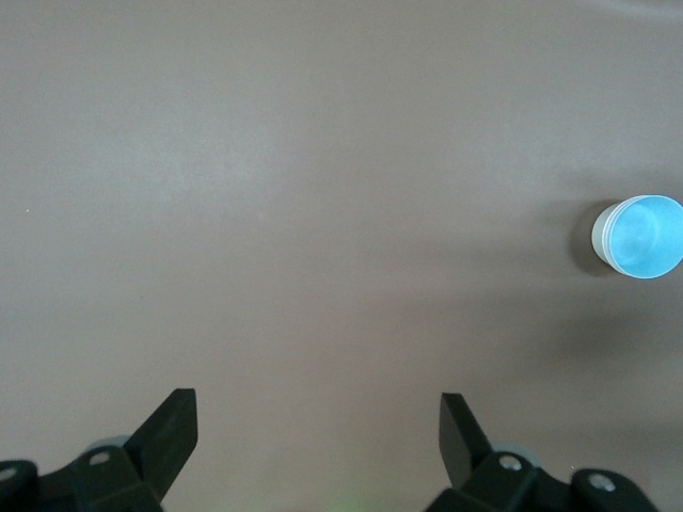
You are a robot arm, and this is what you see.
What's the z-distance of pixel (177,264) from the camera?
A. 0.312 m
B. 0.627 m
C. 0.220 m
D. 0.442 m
B.
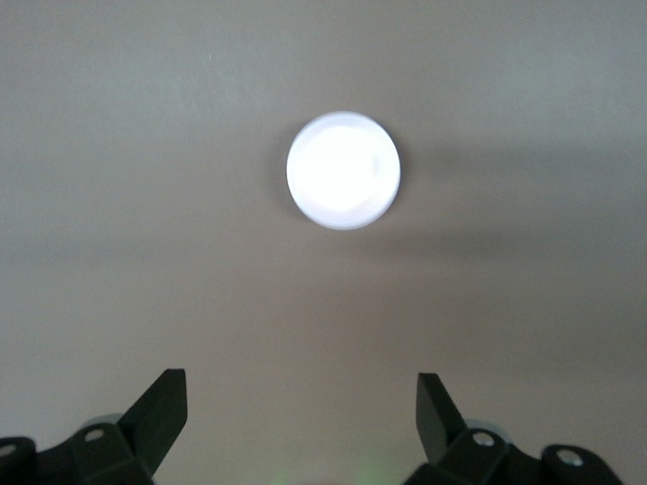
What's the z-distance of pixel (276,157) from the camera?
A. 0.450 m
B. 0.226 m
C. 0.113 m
A.
